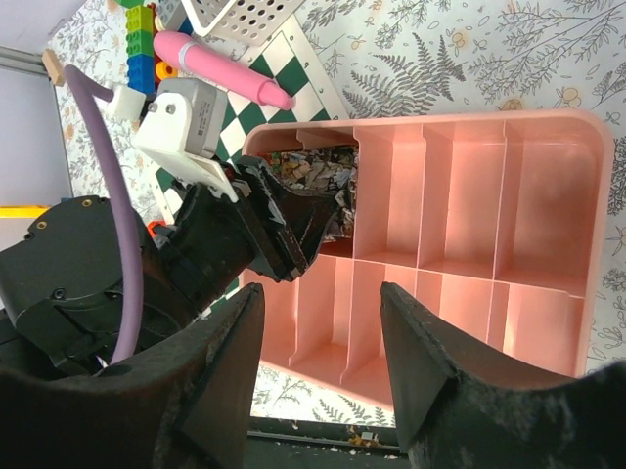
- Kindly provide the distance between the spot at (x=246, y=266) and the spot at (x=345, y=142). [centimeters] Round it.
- About 16 cm, straight-line.
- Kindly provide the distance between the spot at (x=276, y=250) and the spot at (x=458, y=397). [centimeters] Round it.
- About 25 cm, straight-line.
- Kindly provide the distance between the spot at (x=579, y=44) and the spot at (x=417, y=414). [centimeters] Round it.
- About 35 cm, straight-line.
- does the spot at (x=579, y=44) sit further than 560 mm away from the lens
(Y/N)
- N
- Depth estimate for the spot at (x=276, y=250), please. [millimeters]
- 305 mm, roughly.
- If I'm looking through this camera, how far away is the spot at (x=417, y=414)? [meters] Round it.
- That's 0.09 m.
